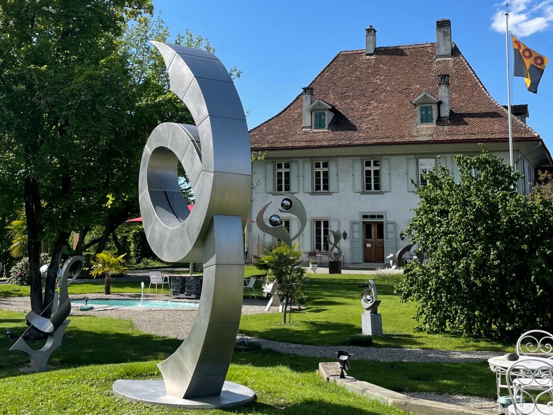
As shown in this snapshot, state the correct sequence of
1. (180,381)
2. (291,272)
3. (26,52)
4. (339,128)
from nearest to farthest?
(180,381) → (26,52) → (291,272) → (339,128)

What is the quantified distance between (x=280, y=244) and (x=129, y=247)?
24717mm

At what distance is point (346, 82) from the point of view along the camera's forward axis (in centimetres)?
3379

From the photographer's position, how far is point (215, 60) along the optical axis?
22.0 feet

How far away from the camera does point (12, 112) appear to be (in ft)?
37.1

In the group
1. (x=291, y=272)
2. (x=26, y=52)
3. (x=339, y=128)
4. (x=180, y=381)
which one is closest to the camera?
(x=180, y=381)

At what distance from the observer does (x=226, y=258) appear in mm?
5888

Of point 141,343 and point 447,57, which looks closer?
point 141,343

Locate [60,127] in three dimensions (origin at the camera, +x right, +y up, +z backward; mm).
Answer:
(-4531, 1683, -11954)

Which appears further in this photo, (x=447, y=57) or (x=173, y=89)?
(x=447, y=57)

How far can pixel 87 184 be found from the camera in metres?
12.4

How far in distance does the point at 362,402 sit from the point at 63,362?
5.30 metres

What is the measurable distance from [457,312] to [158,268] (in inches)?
1013

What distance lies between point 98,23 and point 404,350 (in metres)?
9.16

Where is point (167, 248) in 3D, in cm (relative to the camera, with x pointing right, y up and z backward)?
(-129, -48, -676)

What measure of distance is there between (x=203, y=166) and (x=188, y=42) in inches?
1081

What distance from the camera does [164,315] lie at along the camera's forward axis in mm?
15301

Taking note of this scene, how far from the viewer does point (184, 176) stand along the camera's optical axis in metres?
18.2

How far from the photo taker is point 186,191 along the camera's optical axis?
2679 centimetres

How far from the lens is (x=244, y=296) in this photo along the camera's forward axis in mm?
20004

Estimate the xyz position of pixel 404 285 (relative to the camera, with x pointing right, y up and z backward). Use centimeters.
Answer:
(278, -169, -1266)

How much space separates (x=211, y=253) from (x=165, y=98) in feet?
29.8

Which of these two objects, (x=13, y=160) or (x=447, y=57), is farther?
(x=447, y=57)
